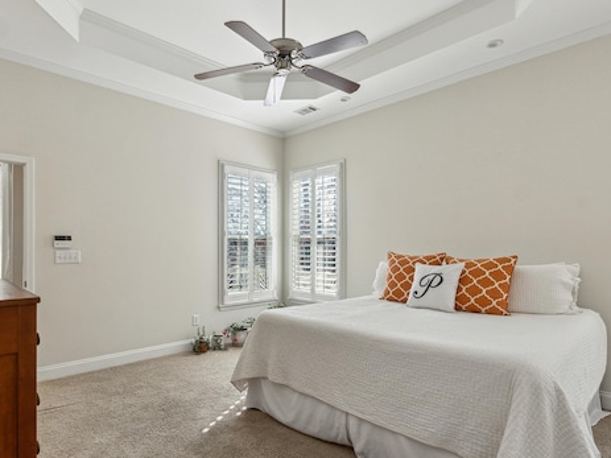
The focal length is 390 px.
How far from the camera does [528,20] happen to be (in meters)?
2.94

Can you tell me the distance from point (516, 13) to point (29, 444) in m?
3.65

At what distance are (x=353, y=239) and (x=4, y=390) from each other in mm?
3824

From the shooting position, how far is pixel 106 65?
11.3 feet

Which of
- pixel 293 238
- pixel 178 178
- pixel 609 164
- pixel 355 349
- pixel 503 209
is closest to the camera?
pixel 355 349

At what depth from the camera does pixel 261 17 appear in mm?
3089

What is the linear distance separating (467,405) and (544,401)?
0.29 metres

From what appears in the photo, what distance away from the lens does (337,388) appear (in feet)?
7.26

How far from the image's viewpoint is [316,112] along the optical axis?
4.75m

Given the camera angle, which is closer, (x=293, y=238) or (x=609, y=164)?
(x=609, y=164)

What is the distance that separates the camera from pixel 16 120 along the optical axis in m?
3.23

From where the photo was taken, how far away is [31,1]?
258cm

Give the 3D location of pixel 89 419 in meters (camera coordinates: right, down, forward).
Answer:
(-1.48, 1.30, 2.57)

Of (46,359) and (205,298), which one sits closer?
(46,359)

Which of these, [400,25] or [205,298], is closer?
[400,25]

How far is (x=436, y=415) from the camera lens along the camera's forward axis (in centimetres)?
179

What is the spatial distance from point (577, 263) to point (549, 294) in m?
0.48

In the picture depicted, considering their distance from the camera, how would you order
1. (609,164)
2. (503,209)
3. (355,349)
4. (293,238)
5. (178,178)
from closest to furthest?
(355,349) → (609,164) → (503,209) → (178,178) → (293,238)

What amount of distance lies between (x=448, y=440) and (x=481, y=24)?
2852mm

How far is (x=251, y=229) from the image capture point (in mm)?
5065

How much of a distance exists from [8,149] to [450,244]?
4003mm

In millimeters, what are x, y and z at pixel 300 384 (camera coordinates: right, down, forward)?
(-36, 971, 2396)

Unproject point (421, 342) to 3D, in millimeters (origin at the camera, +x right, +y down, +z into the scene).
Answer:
(590, 583, 2002)
